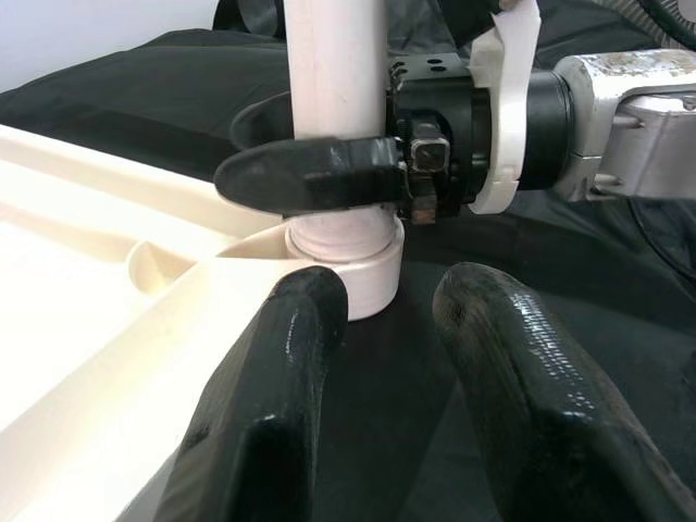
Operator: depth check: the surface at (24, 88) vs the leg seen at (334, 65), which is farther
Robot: the surface at (24, 88)
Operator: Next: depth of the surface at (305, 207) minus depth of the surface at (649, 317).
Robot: approximately -1.8in
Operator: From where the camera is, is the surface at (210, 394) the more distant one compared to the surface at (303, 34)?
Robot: no
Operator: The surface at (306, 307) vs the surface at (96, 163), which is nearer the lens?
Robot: the surface at (306, 307)
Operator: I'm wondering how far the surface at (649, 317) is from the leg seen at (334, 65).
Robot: approximately 6.7in
